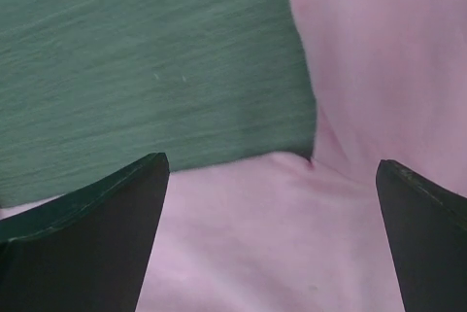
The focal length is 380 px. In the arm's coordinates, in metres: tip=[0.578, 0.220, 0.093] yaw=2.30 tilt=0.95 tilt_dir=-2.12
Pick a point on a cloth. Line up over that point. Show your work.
Cloth: at (441, 23)
Spot straight below the gripper: (314, 156)
Offset right in the image ~ 0.064 m
Offset up in the image ~ 0.065 m
Image right, in the arm's axes = (cos(yaw), sin(yaw)) = (cos(2.30), sin(2.30)) = (-0.666, 0.746)
Image up, in the arm's axes = (-sin(yaw), cos(yaw)) = (-0.746, -0.666)
Move = offset right * image right + offset up * image up = 0.064 * (-0.666, 0.746) + 0.065 * (-0.746, -0.666) = (-0.091, 0.004) m
Goal = tip + move = (0.578, 0.220) + (-0.091, 0.004) = (0.487, 0.224) m
Length of the move = sqrt((-0.091)**2 + 0.004**2) = 0.091 m
Lined up before moving (within 0.02 m)? 0.091 >= 0.02, so no
